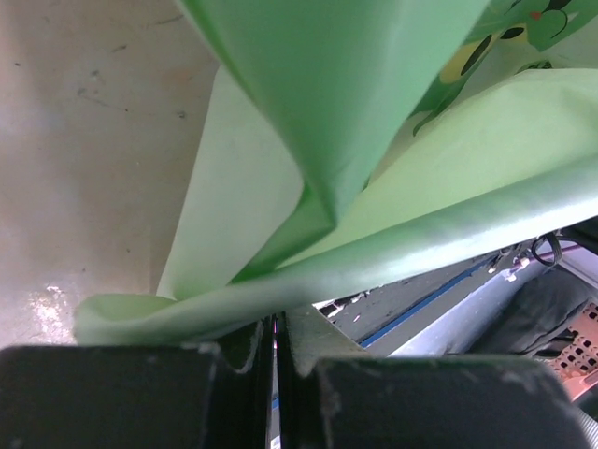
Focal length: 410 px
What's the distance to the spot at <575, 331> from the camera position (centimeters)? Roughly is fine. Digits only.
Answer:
76
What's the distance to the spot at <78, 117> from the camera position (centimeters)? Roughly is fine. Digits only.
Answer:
8
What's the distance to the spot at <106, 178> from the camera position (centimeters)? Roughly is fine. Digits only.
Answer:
9
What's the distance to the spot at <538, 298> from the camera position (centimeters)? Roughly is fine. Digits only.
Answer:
62
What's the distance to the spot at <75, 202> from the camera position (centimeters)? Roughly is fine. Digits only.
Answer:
8
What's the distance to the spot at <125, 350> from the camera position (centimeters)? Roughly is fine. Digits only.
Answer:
3
